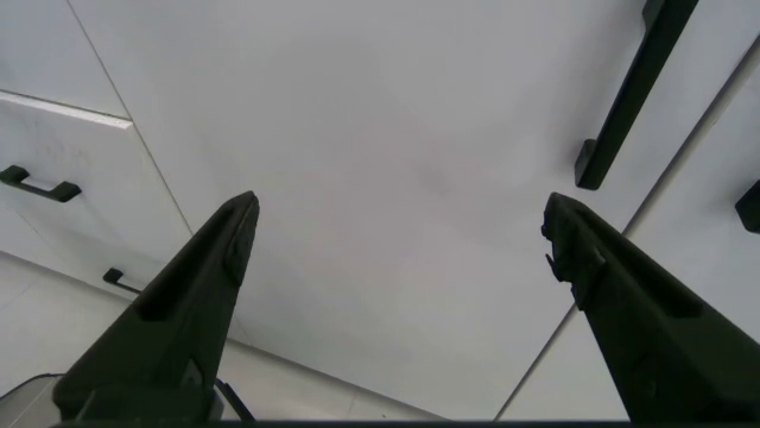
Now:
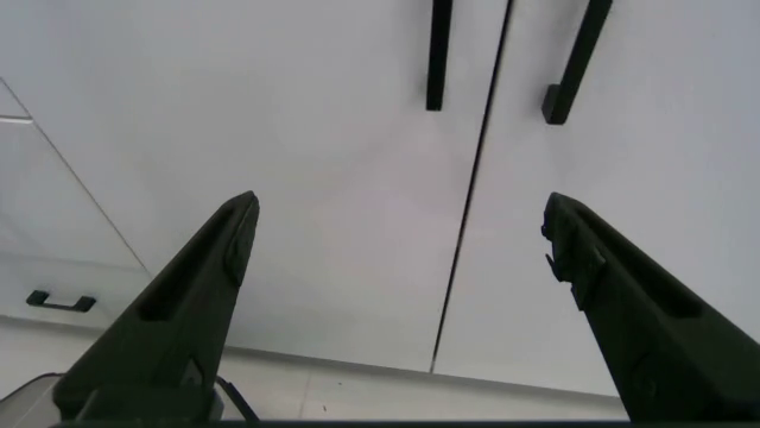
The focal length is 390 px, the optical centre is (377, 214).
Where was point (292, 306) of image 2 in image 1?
[351, 335]
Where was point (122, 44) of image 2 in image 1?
[233, 69]
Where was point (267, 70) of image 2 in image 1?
[380, 114]
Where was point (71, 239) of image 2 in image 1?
[148, 233]
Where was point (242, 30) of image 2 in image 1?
[362, 70]
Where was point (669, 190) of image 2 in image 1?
out of view
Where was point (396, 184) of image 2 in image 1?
[496, 246]
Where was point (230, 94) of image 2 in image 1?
[334, 131]
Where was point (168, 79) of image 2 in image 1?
[271, 107]
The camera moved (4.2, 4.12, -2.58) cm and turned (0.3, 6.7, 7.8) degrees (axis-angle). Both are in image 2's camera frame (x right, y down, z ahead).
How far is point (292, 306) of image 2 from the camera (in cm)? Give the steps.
Same point in image 1: (351, 335)
Lens distortion: small
With the camera's turn undone = (351, 335) rotated by (-0.3, -6.7, -7.8) degrees = (322, 344)
Shift in y = 344 − 306 = 38 px
Pixels from centre = 344 − 214 = 130 px
Depth = (focal length × move down − pixels from centre × move ahead) ÷ shift = (390 × 4.12 − 130 × (-2.58)) ÷ 38 = (1606.8 − (-335.4)) ÷ 38 = 1942.2 ÷ 38 = 51.1 cm
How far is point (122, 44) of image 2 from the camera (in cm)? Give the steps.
Same point in image 1: (233, 69)
Lens distortion: small
With the camera's turn undone = (233, 69) rotated by (-0.3, -6.7, -7.8) degrees = (159, 89)
Shift in y = 89 − 44 = 45 px
Pixels from centre = 89 − 214 = -125 px
Depth = (focal length × move down − pixels from centre × move ahead) ÷ shift = (390 × 4.12 − (-125) × (-2.58)) ÷ 45 = (1606.8 − 322.5) ÷ 45 = 1284.3 ÷ 45 = 28.5 cm
